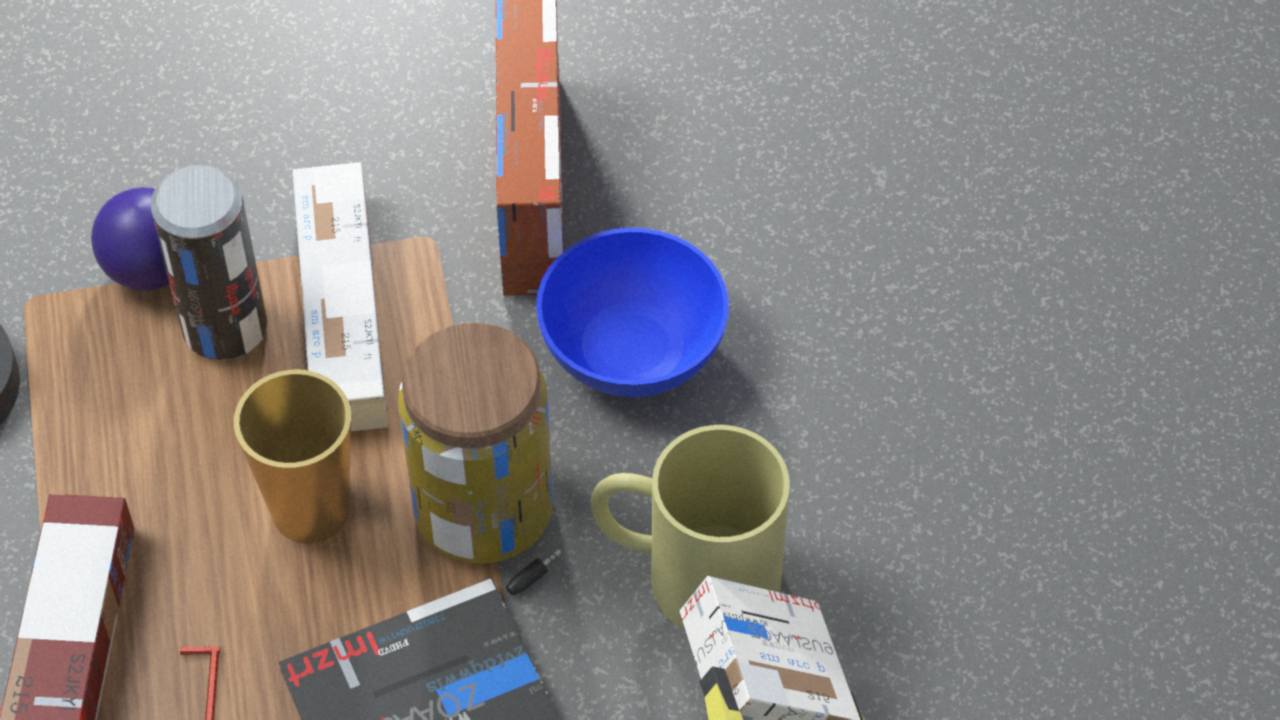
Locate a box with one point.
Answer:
(528,143)

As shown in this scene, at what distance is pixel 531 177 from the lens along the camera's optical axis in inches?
62.66

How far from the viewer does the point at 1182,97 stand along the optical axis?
1.750 m

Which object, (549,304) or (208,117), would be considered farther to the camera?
(208,117)

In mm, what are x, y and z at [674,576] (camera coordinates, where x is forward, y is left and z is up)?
(1483, -19, -122)

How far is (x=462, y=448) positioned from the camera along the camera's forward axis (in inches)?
56.94

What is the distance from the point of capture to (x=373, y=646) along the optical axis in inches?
59.28

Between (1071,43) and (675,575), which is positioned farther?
(1071,43)

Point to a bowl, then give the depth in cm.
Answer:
(632, 311), 164.6 cm

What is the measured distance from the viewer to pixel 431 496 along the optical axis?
1.495 metres

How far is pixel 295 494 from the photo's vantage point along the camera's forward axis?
1497mm

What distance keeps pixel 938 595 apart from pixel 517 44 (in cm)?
43.3

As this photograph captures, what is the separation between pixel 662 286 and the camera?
1.646 metres

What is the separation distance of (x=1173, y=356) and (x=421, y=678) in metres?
0.508

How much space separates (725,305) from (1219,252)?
32.9cm

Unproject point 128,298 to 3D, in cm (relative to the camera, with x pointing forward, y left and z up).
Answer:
(165.5, 32.1, 3.9)

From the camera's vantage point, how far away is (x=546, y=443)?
1.491 m

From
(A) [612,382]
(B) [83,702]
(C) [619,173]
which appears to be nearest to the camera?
(B) [83,702]

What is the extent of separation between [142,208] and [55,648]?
0.291 metres
